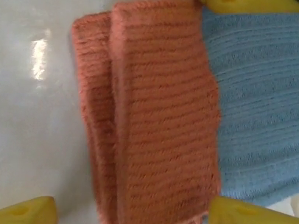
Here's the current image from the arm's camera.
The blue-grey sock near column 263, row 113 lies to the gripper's right.
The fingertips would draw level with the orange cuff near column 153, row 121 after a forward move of 1.3 centimeters.
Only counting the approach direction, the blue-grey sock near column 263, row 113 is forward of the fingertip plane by 3.2 centimeters.
